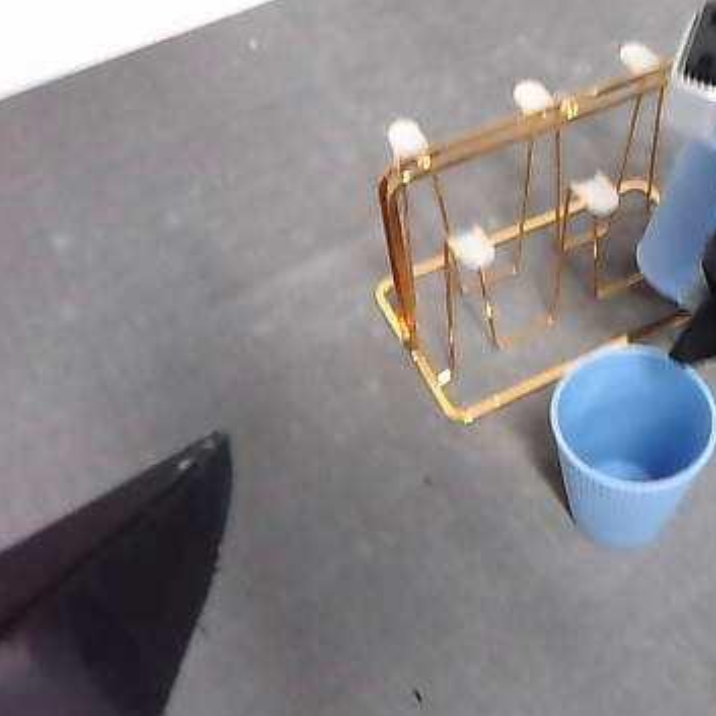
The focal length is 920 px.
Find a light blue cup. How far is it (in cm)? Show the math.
Location: (635, 424)
Edges: (619, 348), (658, 531)
Size in pixels = √((658 - 619)² + (531 - 348)²) = 187 px
Real size ≈ 10.2 cm
Distance from the camera = focal length × real size / size in pixels = 920 × 10.2 / 187 = 50.2 cm
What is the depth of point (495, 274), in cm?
66.2
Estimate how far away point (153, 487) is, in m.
0.109
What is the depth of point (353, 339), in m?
0.629
